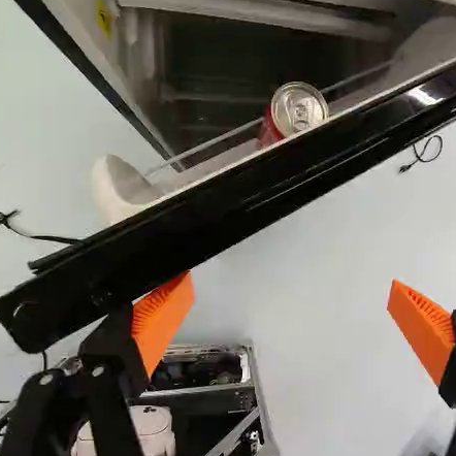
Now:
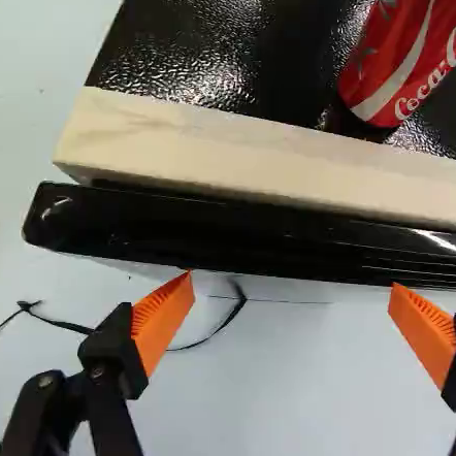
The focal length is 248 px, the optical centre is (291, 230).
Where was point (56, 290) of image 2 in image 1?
[26, 198]
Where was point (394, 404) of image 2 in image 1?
[366, 264]
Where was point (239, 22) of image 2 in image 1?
out of view
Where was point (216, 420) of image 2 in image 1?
[214, 290]
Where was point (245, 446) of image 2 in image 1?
[243, 306]
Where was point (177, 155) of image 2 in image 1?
out of view
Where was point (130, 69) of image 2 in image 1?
out of view
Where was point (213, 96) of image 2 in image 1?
out of view
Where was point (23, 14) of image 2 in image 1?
out of view
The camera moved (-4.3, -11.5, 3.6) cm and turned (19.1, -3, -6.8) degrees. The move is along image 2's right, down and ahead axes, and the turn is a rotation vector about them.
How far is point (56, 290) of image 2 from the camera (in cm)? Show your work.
Same point in image 1: (26, 198)
Lens distortion: too large to triangulate
Estimated depth ≈ 72.7 cm
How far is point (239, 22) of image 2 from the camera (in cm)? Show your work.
Same point in image 1: out of view, so can't triangulate
Estimated depth ≈ 19.4 cm
